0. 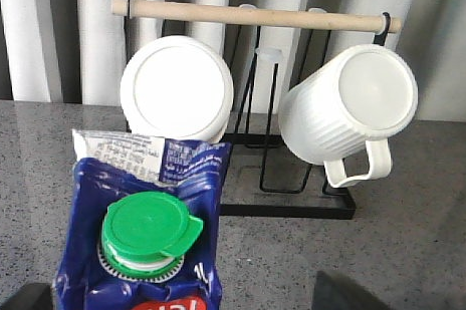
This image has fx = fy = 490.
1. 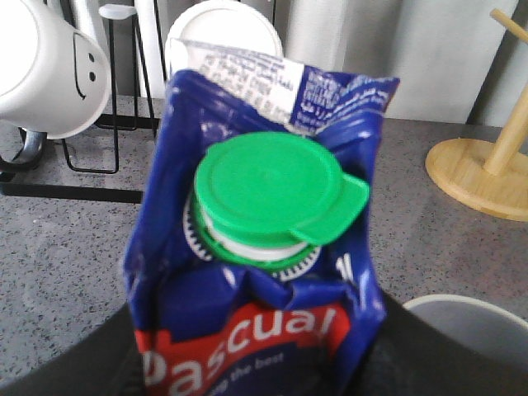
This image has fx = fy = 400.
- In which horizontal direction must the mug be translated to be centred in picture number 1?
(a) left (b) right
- b
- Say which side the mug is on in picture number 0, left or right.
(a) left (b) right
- b
